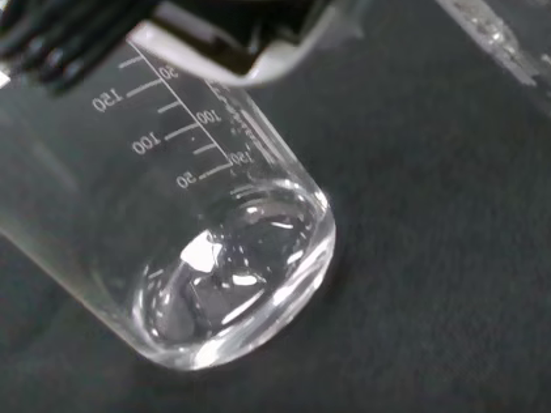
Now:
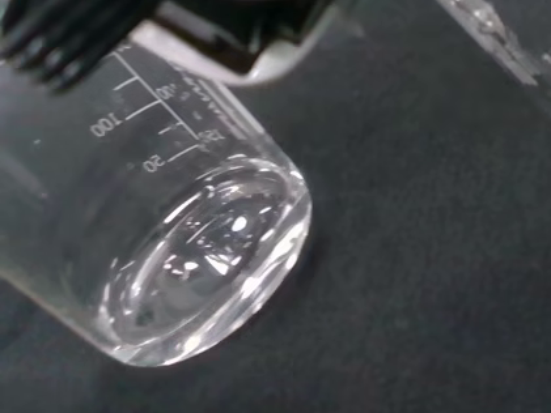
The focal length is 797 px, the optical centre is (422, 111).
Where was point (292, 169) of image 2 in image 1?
[318, 192]
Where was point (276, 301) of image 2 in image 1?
[305, 317]
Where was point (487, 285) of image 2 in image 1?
[507, 315]
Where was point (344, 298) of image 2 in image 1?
[371, 318]
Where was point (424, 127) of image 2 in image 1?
[442, 161]
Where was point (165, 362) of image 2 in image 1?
[198, 366]
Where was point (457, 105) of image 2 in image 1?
[473, 143]
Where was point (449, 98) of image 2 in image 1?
[465, 136]
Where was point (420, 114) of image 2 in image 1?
[438, 148]
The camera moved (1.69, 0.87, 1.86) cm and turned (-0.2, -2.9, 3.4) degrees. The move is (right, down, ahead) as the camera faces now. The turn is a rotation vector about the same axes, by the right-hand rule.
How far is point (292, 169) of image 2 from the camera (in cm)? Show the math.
Same point in image 1: (318, 192)
Lens distortion: small
Corrected for the turn = (318, 192) rotated by (0.2, 2.9, -3.4) degrees = (364, 194)
Disparity in x = 364 − 292 = 72 px
Pixels from centre = 364 − 422 = -58 px
Depth = (focal length × move right − pixels from centre × move ahead) / disparity = (797 × 1.69 − (-58) × 1.86) / 72 = (1346.93 − (-107.88)) / 72 = 1454.81 / 72 = 20.2 cm
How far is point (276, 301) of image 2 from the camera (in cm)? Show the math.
Same point in image 1: (305, 317)
Lens distortion: small
Corrected for the turn = (305, 317) rotated by (0.2, 2.9, -3.4) degrees = (358, 318)
Disparity in x = 358 − 276 = 82 px
Pixels from centre = 358 − 422 = -64 px
Depth = (focal length × move right − pixels from centre × move ahead) / disparity = (797 × 1.69 − (-64) × 1.86) / 82 = (1346.93 − (-119.04)) / 82 = 1465.97 / 82 = 17.9 cm
